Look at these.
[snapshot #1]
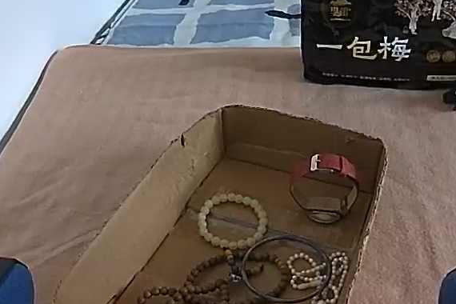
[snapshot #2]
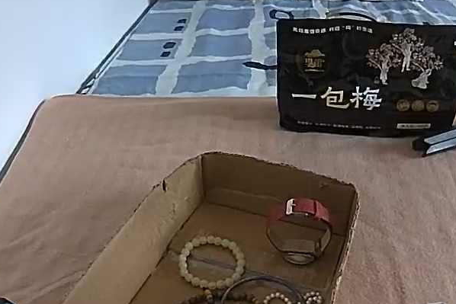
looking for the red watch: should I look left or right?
right
